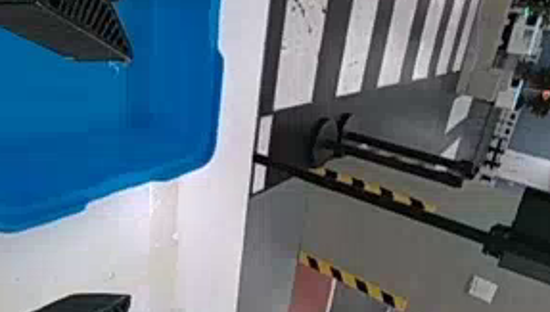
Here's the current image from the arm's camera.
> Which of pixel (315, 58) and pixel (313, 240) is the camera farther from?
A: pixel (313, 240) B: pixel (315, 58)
A
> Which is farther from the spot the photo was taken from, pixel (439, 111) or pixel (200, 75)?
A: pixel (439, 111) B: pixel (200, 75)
A
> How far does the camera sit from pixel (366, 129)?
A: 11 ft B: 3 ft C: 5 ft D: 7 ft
A
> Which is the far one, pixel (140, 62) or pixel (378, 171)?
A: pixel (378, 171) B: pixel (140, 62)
A
